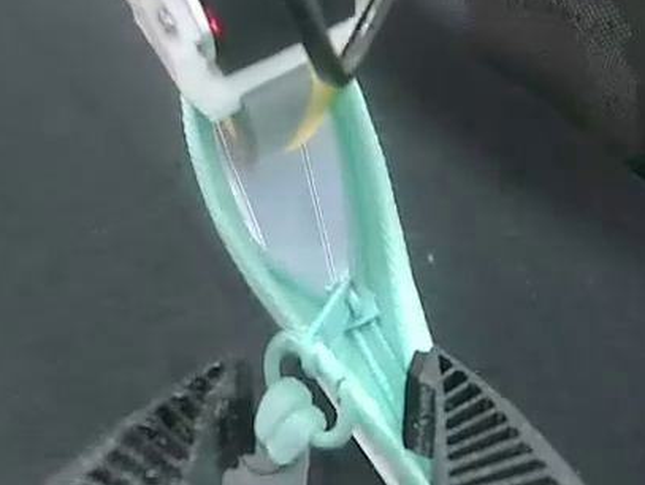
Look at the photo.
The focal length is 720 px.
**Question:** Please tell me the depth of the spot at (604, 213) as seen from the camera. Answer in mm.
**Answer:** Around 444 millimetres.

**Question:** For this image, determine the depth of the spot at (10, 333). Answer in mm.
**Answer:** About 328 millimetres.

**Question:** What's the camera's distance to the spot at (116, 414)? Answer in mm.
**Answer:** Maybe 309 millimetres.

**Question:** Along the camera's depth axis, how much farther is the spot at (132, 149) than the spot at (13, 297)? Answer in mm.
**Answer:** Around 78 millimetres, I think.

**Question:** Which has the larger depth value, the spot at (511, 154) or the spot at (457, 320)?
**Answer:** Probably the spot at (511, 154).

